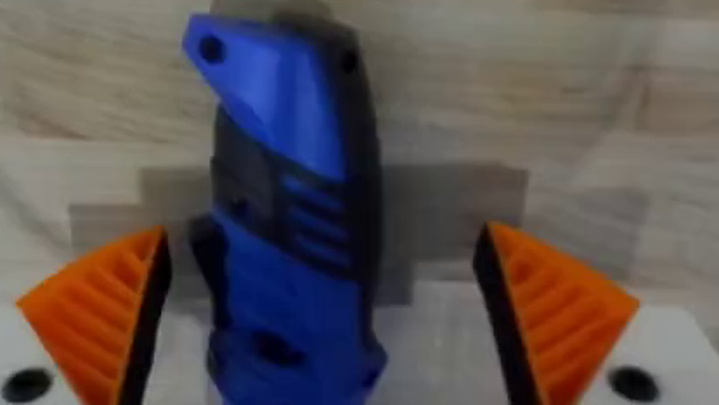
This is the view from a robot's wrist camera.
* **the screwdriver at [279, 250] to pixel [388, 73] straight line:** 6.4 cm
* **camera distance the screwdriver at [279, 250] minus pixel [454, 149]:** -3.5 cm
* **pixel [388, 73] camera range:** 19.2 cm
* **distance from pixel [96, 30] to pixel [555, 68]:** 13.5 cm
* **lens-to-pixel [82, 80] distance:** 18.1 cm
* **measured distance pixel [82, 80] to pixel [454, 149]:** 11.5 cm
